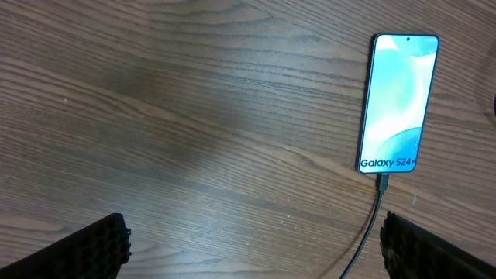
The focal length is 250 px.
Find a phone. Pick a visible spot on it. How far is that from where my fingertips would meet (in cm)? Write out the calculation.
Where the fingertips would meet: at (246, 229), depth ≈ 9.5 cm
Phone: at (404, 56), depth ≈ 27.0 cm
Ahead = object depth − fingertip depth = 27.0 − 9.5 = 17.5 cm
Right of the fingertips ≈ 16.9 cm
Down from the fingertips ≈ -12.4 cm
Total distance = √(ahead² + right² + down²) = √(17.5² + 16.9² + (-12.4)²) = 27.3 cm
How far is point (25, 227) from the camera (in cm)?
27.3
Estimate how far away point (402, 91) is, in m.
0.280
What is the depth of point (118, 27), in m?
0.236
